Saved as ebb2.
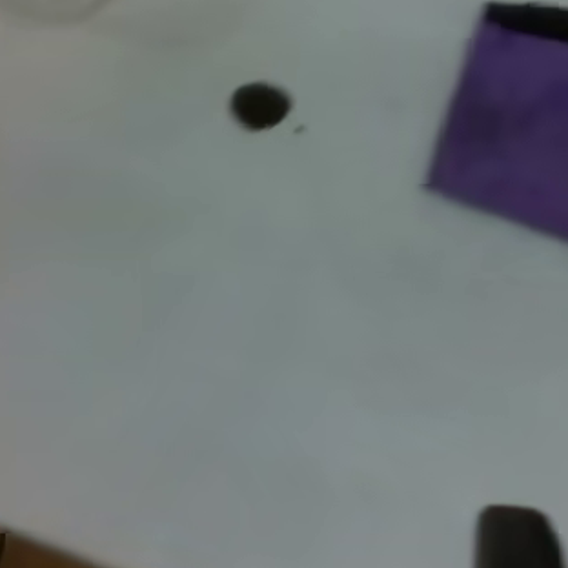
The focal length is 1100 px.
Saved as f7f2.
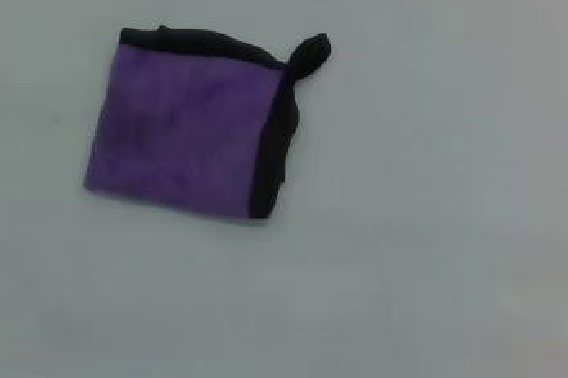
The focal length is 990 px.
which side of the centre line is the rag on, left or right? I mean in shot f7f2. Left.
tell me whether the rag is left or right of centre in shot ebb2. Right.
